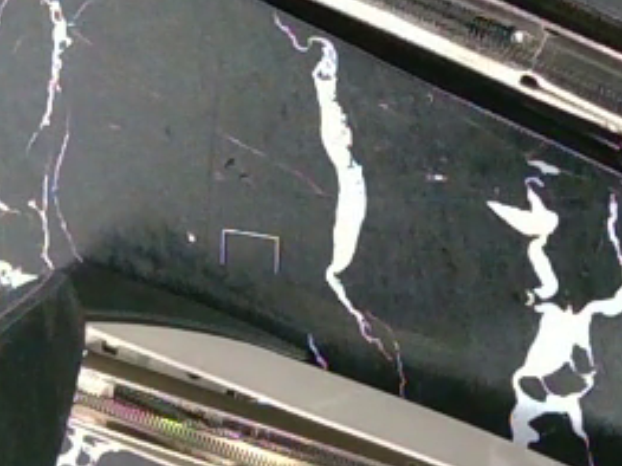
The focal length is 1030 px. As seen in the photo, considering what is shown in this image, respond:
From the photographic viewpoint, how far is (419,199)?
204 mm

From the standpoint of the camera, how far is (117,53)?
0.703 feet

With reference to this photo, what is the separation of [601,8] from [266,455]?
0.107 m

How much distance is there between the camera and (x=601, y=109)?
0.589 ft

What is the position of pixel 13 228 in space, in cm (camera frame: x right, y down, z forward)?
(-6.6, -0.1, 23.5)

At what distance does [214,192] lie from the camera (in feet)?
0.712

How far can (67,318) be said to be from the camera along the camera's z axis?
151 mm

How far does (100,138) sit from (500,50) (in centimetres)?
8.8

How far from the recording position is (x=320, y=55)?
0.659 ft

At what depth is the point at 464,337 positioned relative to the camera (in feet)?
0.687

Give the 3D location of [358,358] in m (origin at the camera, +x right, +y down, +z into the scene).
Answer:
(0.011, 0.026, 0.218)

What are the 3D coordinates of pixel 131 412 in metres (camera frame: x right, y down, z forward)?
(-0.035, 0.036, 0.209)

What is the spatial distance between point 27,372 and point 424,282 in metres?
0.095

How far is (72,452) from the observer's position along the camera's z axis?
24.9 centimetres

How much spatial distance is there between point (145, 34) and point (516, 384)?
0.104 meters

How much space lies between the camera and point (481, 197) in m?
0.200
